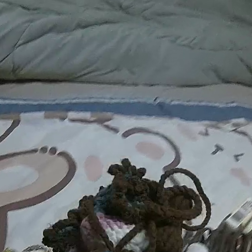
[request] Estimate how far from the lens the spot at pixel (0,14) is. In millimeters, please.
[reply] 596 mm
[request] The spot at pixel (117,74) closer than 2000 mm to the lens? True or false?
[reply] True
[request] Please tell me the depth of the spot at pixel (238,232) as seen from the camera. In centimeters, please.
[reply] 32.1 cm
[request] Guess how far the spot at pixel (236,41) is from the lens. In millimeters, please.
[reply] 839 mm
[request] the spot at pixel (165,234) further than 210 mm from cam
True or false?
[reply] False
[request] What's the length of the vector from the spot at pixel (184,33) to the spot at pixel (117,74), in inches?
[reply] 9.8 in
